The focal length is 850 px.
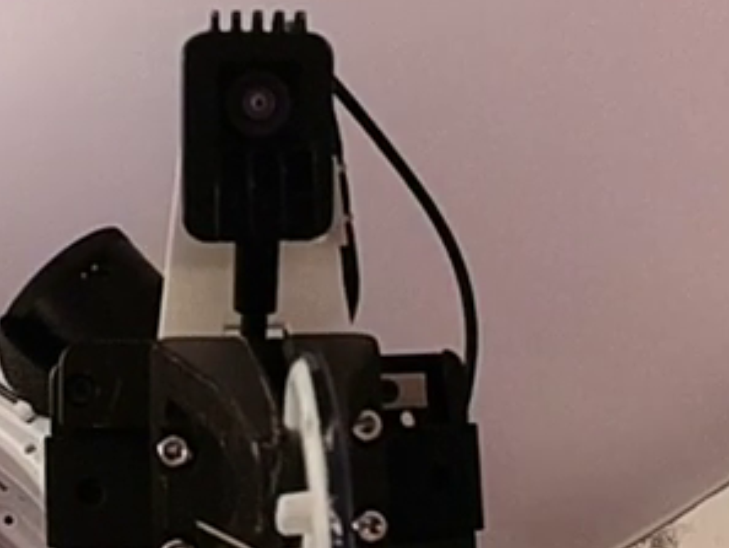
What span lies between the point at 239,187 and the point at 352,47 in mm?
453

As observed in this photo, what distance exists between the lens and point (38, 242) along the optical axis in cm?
65.2

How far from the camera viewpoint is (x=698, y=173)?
24.81 inches

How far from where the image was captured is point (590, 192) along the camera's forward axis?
635 millimetres

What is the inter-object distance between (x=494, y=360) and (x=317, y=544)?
0.576 metres

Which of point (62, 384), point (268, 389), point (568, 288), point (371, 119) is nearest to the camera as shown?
point (268, 389)

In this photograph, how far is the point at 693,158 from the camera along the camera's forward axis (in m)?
0.628

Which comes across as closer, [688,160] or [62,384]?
[62,384]

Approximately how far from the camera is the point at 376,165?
2.071ft

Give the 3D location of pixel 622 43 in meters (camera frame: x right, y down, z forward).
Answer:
(0.198, -0.177, 0.615)

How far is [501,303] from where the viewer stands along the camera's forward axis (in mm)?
651

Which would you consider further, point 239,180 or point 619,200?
point 619,200

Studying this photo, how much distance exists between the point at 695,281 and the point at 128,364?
56.2cm

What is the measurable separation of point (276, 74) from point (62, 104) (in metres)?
0.500

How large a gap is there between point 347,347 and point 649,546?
1.630ft

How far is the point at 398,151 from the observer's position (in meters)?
0.633

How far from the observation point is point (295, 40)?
0.190 metres

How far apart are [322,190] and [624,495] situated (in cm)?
57.0

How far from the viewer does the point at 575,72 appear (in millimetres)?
620

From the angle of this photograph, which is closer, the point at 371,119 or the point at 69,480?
the point at 69,480

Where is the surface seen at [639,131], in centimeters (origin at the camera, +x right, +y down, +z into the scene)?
(21.3, -11.0, 62.6)

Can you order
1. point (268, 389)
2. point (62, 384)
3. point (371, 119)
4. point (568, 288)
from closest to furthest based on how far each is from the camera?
point (268, 389)
point (62, 384)
point (371, 119)
point (568, 288)

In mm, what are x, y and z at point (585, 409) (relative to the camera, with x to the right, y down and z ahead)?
(179, 109, 664)
